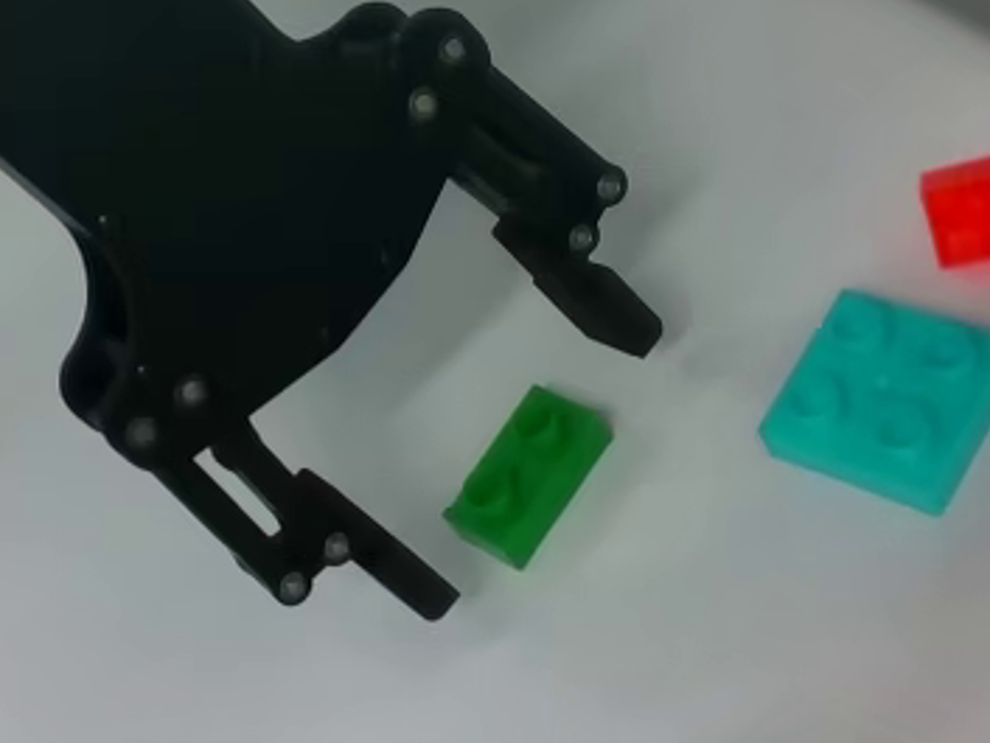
Question: Next: overall length of the small green block. A rough figure will do.
Answer: 3 cm

